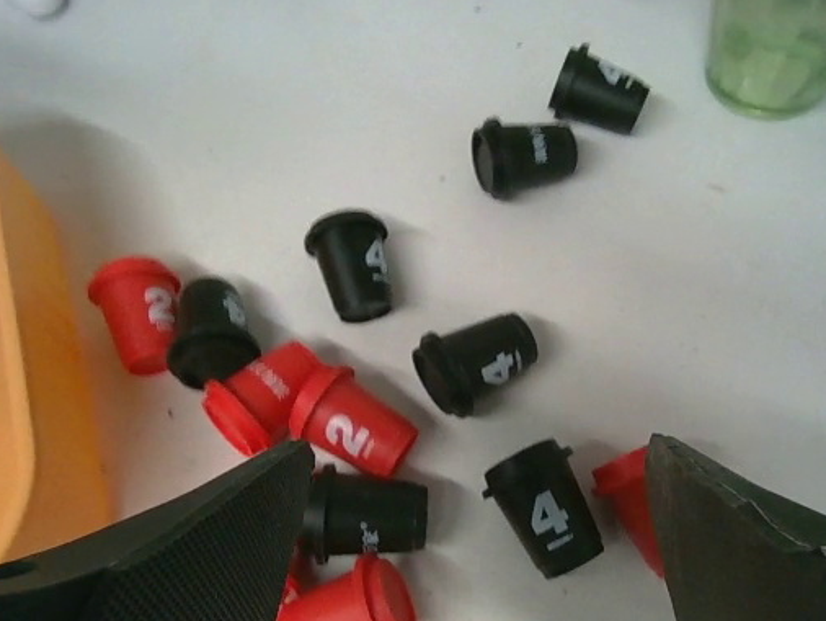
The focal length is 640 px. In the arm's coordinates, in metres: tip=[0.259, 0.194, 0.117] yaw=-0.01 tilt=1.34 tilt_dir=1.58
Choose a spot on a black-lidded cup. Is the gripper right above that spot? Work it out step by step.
Black-lidded cup: at (532, 486)
Spot straight below the gripper: (485, 552)
Error right in the image ~ 0.019 m
Error up in the image ~ 0.015 m
Image right, in the arm's axes = (cos(yaw), sin(yaw)) = (cos(-0.01), sin(-0.01)) = (1.000, -0.010)
Image up, in the arm's axes = (-sin(yaw), cos(yaw)) = (0.010, 1.000)
Move = error right * image right + error up * image up = 0.019 * (1.000, -0.010) + 0.015 * (0.010, 1.000) = (0.019, 0.015) m
Goal = tip + move = (0.259, 0.194) + (0.019, 0.015) = (0.278, 0.209) m
Distance to move = sqrt(0.019**2 + 0.015**2) = 0.024 m
Lined up (within 0.02 m)? 0.024 >= 0.02, so no
